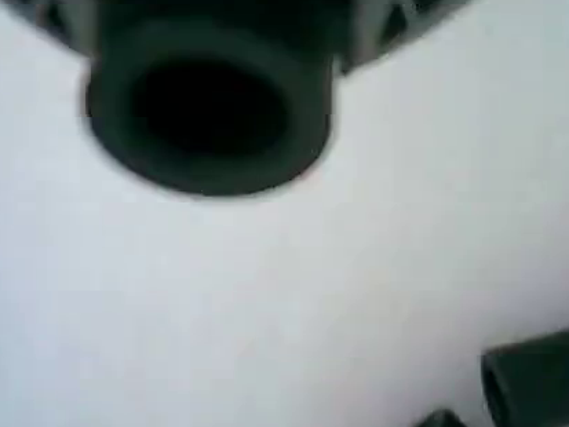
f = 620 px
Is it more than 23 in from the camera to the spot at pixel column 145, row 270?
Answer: no
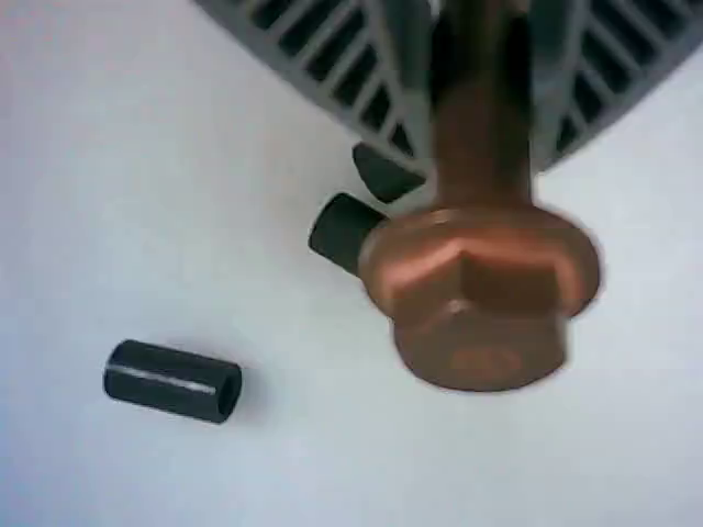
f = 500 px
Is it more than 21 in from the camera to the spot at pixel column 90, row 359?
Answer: no
